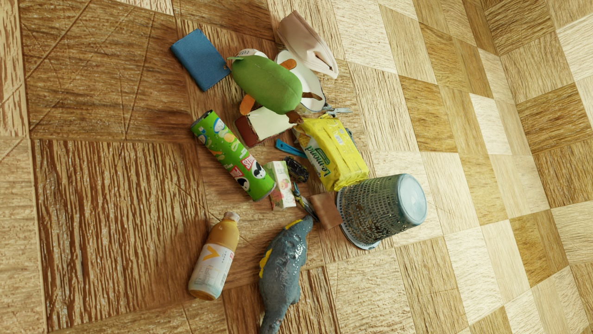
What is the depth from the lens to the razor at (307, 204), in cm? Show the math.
Opposite edges: (292, 183), (319, 222)
True size across the line of sight ~ 12.5 cm
Size in pixels = sqrt((319 - 292)**2 + (222 - 183)**2) = 47 px
Focal length ~ 430 px
Depth = focal length * true size / size in pixels = 430 * 12.5 / 47 = 114.4 cm
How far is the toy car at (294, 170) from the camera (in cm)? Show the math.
Opposite edges: (282, 159), (308, 178)
True size across the line of sight ~ 8.5 cm
Size in pixels = sqrt((308 - 282)**2 + (178 - 159)**2) = 32 px
Depth = focal length * true size / size in pixels = 430 * 8.5 / 32 = 114.2 cm
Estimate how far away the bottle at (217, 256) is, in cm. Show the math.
Opposite edges: (234, 212), (200, 298)
True size across the line of sight ~ 19.5 cm
Size in pixels = sqrt((234 - 200)**2 + (298 - 212)**2) = 92 px
Depth = focal length * true size / size in pixels = 430 * 19.5 / 92 = 91.1 cm
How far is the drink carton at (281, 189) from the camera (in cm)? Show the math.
Opposite edges: (273, 161), (284, 208)
True size across the line of sight ~ 12.5 cm
Size in pixels = sqrt((284 - 273)**2 + (208 - 161)**2) = 48 px
Depth = focal length * true size / size in pixels = 430 * 12.5 / 48 = 112.0 cm
